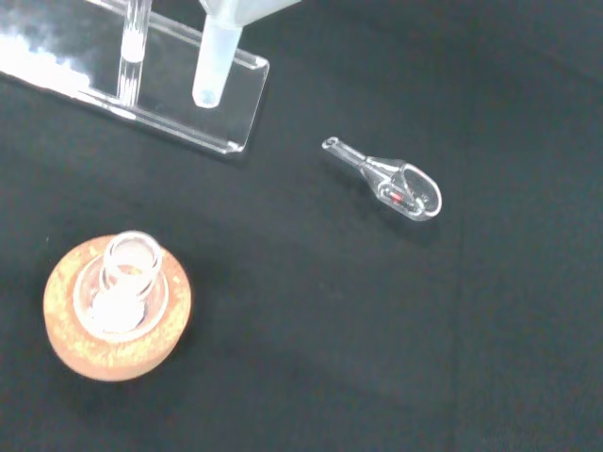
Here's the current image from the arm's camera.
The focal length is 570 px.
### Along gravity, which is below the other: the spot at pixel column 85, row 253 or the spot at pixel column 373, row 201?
The spot at pixel column 373, row 201.

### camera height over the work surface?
Around 35.7 cm.

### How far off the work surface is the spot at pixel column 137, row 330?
Around 3.0 cm.

